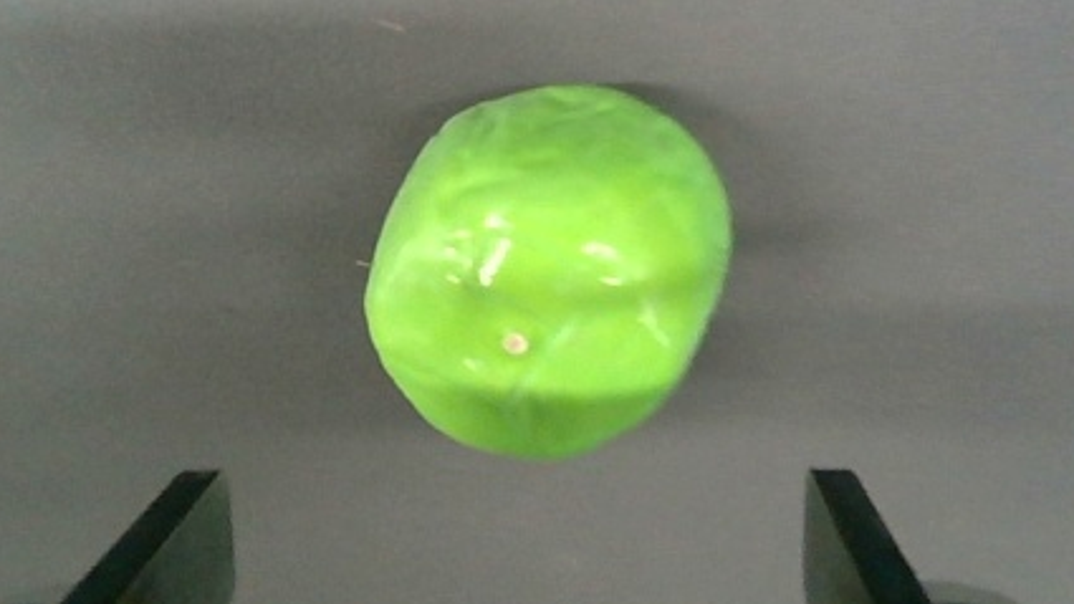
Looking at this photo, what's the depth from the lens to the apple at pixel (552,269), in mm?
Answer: Roughly 169 mm.
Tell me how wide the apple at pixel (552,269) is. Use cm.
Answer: Roughly 6.6 cm.
